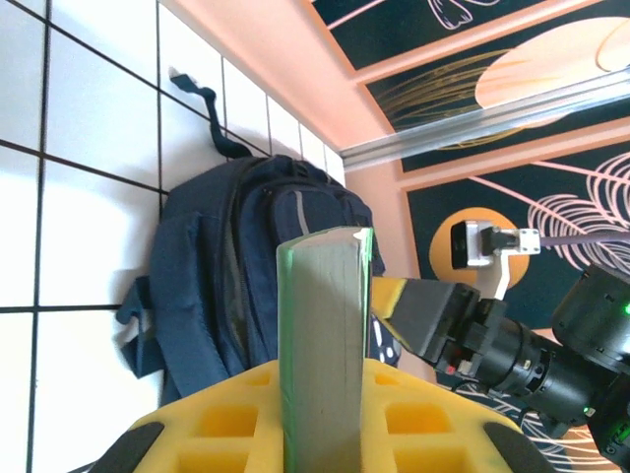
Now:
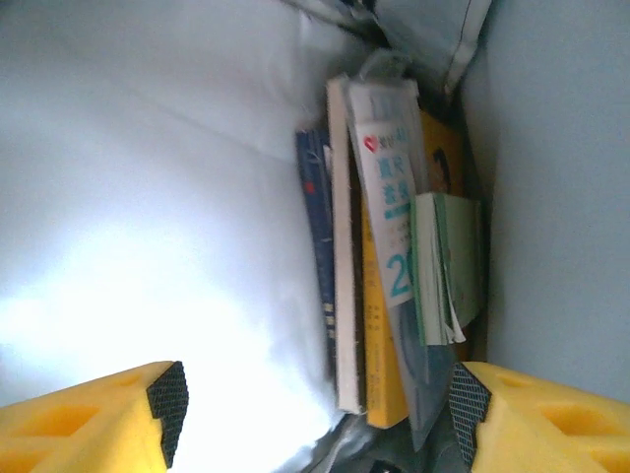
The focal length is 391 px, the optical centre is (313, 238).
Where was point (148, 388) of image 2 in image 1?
on the gripper
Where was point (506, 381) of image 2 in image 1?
on the gripper
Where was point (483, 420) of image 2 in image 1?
on the gripper
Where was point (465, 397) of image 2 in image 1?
on the gripper
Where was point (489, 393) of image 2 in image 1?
on the gripper
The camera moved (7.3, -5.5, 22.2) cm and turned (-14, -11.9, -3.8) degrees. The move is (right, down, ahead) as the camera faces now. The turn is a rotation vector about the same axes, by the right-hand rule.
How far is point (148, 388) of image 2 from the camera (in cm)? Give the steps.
Match in image 1: it moves with the camera, so can't triangulate
Estimated depth ≈ 7.5 cm
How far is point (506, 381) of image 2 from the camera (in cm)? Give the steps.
Match in image 1: it moves with the camera, so can't triangulate
Estimated depth ≈ 7.9 cm
